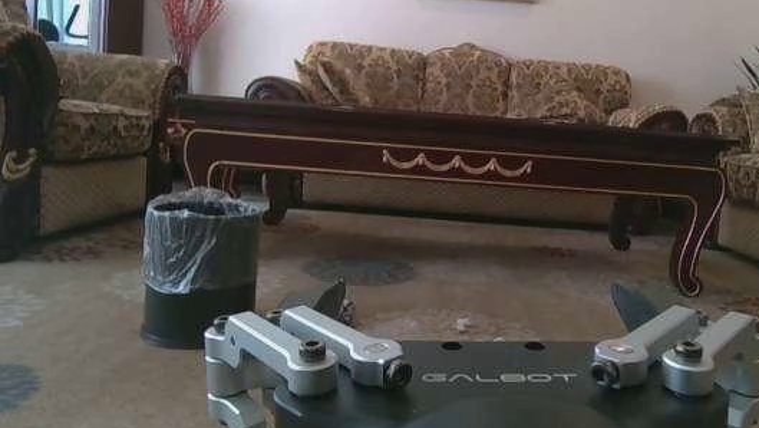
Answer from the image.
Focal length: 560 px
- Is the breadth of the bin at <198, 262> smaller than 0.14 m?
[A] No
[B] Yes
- [A]
